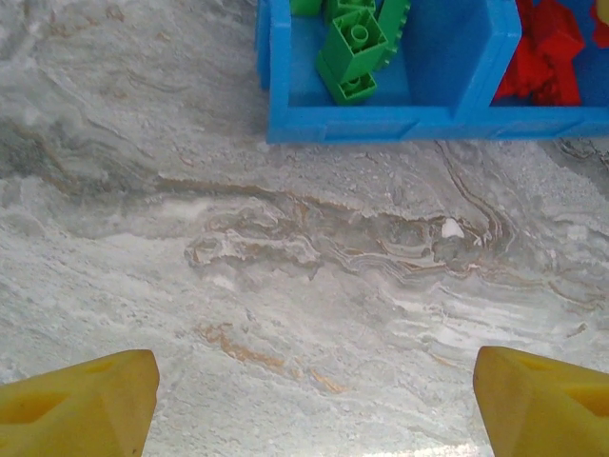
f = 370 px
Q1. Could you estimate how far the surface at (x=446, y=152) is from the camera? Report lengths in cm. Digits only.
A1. 34.4

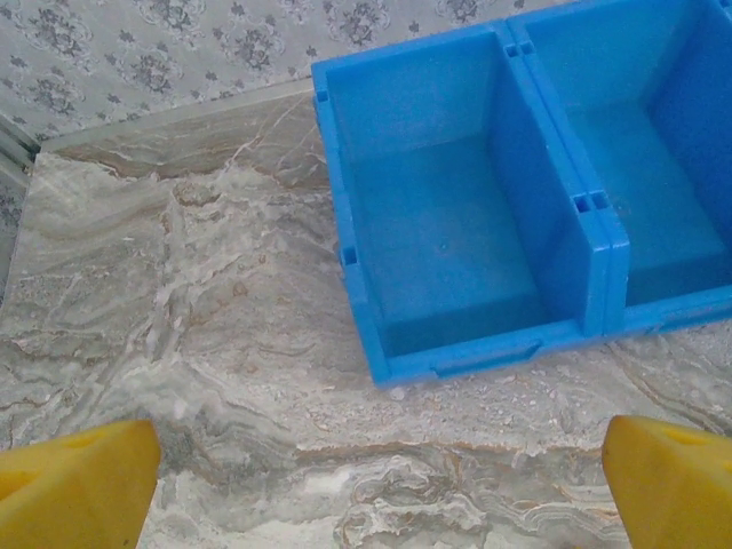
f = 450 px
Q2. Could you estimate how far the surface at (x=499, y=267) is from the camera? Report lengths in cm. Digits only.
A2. 37.1

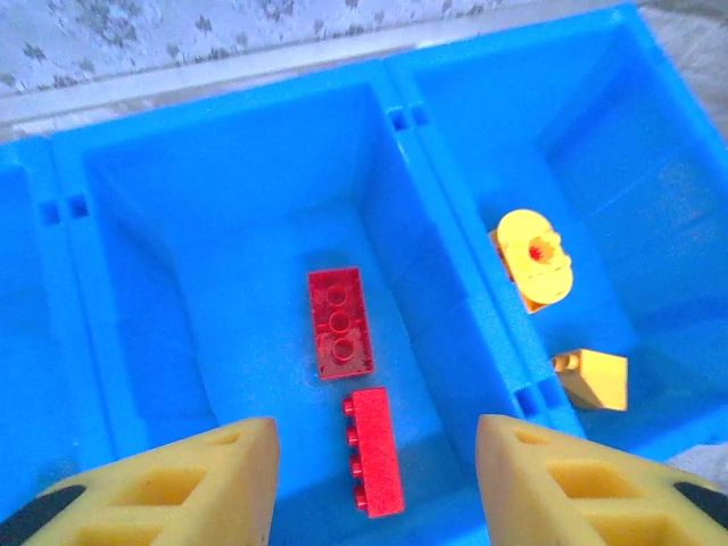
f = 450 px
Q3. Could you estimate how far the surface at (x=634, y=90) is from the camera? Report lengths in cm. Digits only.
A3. 25.6

